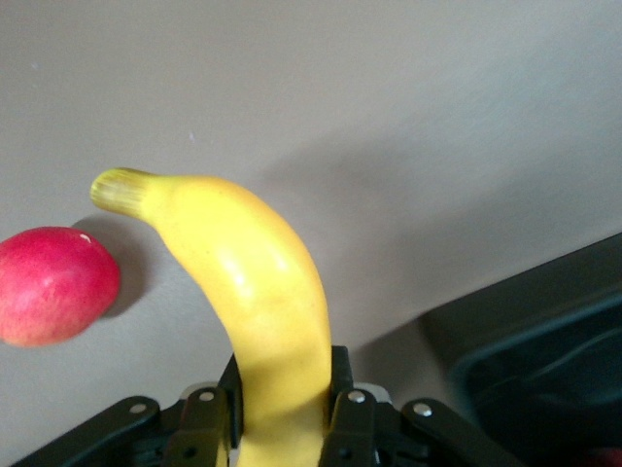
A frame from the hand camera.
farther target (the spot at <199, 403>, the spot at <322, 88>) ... spot at <322, 88>
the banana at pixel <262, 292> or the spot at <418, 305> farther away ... spot at <418, 305>
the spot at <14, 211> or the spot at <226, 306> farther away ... spot at <14, 211>
